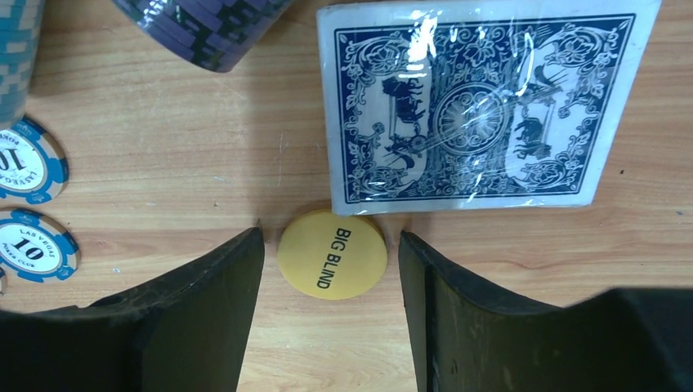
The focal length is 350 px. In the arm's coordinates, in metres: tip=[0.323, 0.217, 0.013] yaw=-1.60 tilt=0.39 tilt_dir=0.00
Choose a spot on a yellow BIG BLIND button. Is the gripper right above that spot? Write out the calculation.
Yellow BIG BLIND button: pixel (333, 254)
Where the gripper would land: (329, 236)
Error right in the image ≈ 0.001 m
Error up in the image ≈ -0.008 m
Image right, in the arm's axes = (cos(yaw), sin(yaw)) = (cos(-1.60), sin(-1.60)) = (-0.029, -1.000)
Image up, in the arm's axes = (-sin(yaw), cos(yaw)) = (1.000, -0.029)
Move = error right × image right + error up × image up = 0.001 × (-0.029, -1.000) + (-0.008) × (1.000, -0.029) = (-0.008, -0.001) m
New position = tip + move = (0.323, 0.217) + (-0.008, -0.001) = (0.315, 0.216) m
Length of the move = √((-0.008)² + (-0.001)²) = 0.008 m
Lined up (within 0.02 m)? 0.008 < 0.02, so yes
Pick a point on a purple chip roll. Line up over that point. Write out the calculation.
Purple chip roll: pixel (204, 28)
Where the gripper would land: (329, 236)
Error right in the image ≈ -0.023 m
Error up in the image ≈ 0.082 m
Image right, in the arm's axes = (cos(yaw), sin(yaw)) = (cos(-1.60), sin(-1.60)) = (-0.029, -1.000)
Image up, in the arm's axes = (-sin(yaw), cos(yaw)) = (1.000, -0.029)
Move = error right × image right + error up × image up = -0.023 × (-0.029, -1.000) + 0.082 × (1.000, -0.029) = (0.083, 0.021) m
New position = tip + move = (0.323, 0.217) + (0.083, 0.021) = (0.406, 0.238) m
Length of the move = √(0.083² + 0.021²) = 0.086 m
Lined up to begin with (within 0.02 m)? 0.086 ≥ 0.02, so no
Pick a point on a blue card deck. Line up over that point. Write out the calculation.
Blue card deck: pixel (483, 107)
Where the gripper would land: (329, 236)
Error right in the image ≈ 0.049 m
Error up in the image ≈ 0.058 m
Image right, in the arm's axes = (cos(yaw), sin(yaw)) = (cos(-1.60), sin(-1.60)) = (-0.029, -1.000)
Image up, in the arm's axes = (-sin(yaw), cos(yaw)) = (1.000, -0.029)
Move = error right × image right + error up × image up = 0.049 × (-0.029, -1.000) + 0.058 × (1.000, -0.029) = (0.057, -0.051) m
New position = tip + move = (0.323, 0.217) + (0.057, -0.051) = (0.380, 0.166) m
Length of the move = √(0.057² + (-0.051)²) = 0.076 m
Lined up to begin with (within 0.02 m)? 0.076 ≥ 0.02, so no
